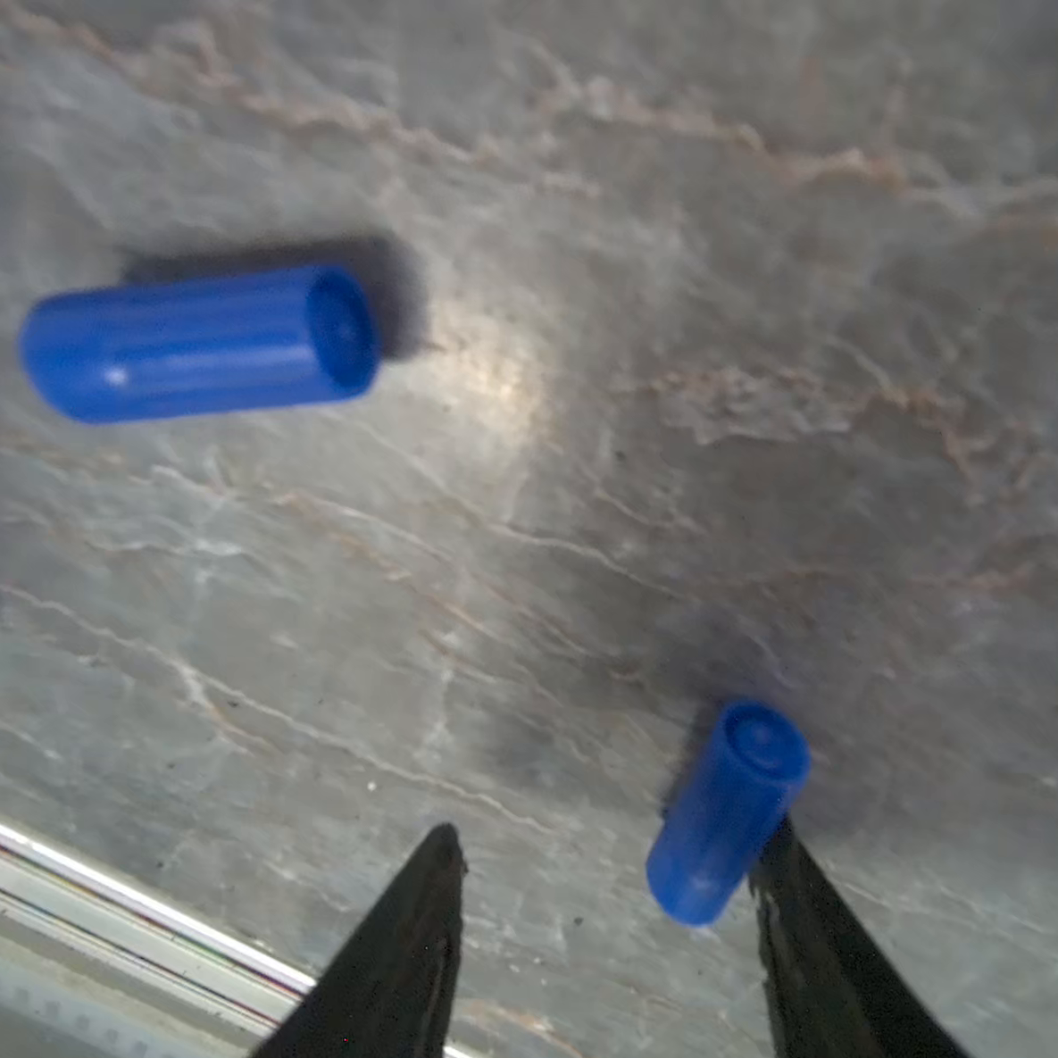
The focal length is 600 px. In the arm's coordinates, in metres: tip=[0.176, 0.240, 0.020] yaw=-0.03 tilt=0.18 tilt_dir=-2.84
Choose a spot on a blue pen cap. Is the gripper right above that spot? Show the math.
Blue pen cap: at (755, 761)
Going straight down, the gripper lands at: (611, 801)
Error right in the picture ≈ 0.020 m
Error up in the picture ≈ 0.025 m
Picture right, in the arm's axes = (cos(yaw), sin(yaw)) = (cos(-0.03), sin(-0.03)) = (1.000, -0.030)
Picture up, in the arm's axes = (-sin(yaw), cos(yaw)) = (0.030, 1.000)
Move = error right × picture right + error up × picture up = 0.020 × (1.000, -0.030) + 0.025 × (0.030, 1.000) = (0.021, 0.024) m
Goal = tip + move = (0.176, 0.240) + (0.021, 0.024) = (0.197, 0.264) m
Length of the move = √(0.021² + 0.024²) = 0.032 m
Lined up (within 0.02 m)? 0.032 ≥ 0.02, so no
